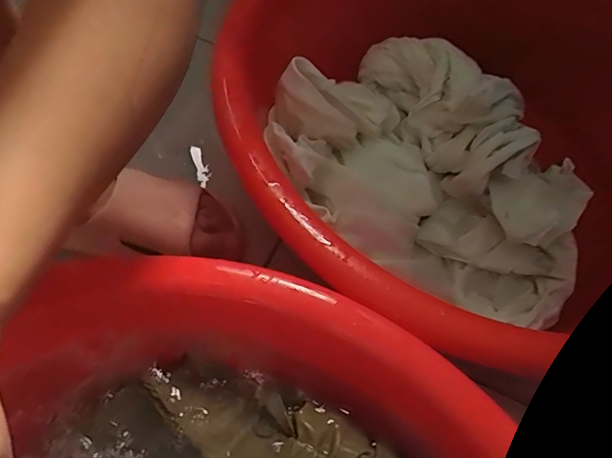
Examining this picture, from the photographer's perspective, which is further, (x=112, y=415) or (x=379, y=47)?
(x=379, y=47)

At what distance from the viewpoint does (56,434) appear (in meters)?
0.27

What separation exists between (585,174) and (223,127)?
0.44 m

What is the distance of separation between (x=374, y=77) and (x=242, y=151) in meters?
0.28

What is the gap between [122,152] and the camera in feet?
0.68

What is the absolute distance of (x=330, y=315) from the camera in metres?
0.28

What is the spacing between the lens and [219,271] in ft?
0.93

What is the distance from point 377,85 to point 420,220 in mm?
205

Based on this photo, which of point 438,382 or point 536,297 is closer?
point 438,382

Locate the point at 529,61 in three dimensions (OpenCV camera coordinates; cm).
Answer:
(29.3, -22.0, 57.4)

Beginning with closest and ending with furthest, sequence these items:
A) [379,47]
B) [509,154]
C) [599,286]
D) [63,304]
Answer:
1. [63,304]
2. [509,154]
3. [379,47]
4. [599,286]

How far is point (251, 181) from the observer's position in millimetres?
329

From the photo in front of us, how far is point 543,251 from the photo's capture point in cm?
42.5

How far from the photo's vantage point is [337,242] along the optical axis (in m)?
0.30

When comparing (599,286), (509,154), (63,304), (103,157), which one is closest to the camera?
(103,157)

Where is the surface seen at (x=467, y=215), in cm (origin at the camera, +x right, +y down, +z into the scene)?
(17.8, -1.5, 48.1)

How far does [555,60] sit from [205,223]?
0.47 meters

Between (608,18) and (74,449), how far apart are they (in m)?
0.57

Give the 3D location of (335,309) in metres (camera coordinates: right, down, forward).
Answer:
(0.019, 0.051, 0.278)

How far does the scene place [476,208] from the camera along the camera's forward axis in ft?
1.56

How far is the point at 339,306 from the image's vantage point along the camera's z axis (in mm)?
279

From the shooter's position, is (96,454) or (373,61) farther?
(373,61)

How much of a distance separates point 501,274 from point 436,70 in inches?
9.33
